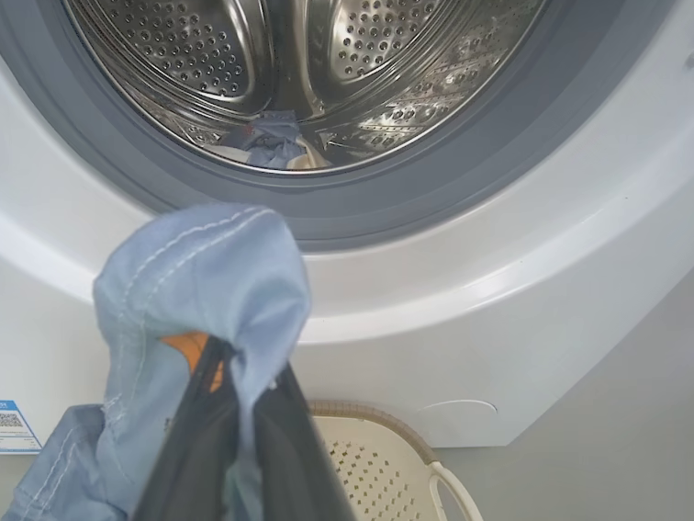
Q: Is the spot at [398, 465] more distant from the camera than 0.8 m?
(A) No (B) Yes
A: (A)
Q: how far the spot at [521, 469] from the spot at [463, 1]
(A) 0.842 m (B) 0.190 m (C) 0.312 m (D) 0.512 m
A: (D)
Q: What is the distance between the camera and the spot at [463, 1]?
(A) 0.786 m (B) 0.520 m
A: (B)
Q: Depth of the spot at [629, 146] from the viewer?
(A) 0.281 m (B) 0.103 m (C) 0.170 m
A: (A)
